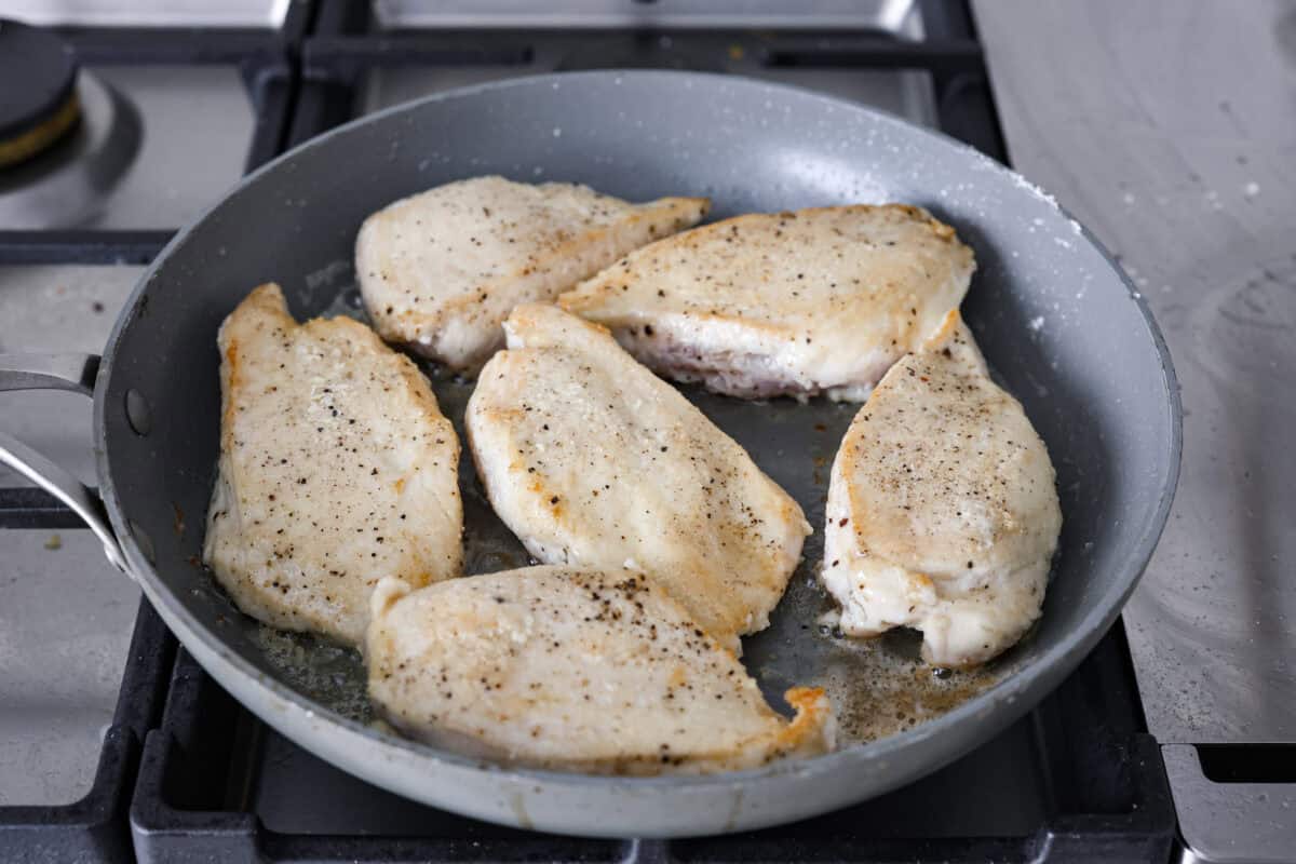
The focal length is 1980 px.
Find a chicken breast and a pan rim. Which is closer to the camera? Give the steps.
Chicken breast: pixel (576, 676), depth ≈ 56.5 cm
Pan rim: pixel (544, 777), depth ≈ 51.1 cm
Compare the depths: 51.1 < 56.5
Answer: pan rim
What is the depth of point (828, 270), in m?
0.700
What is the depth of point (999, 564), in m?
0.611
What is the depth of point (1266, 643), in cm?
64.9
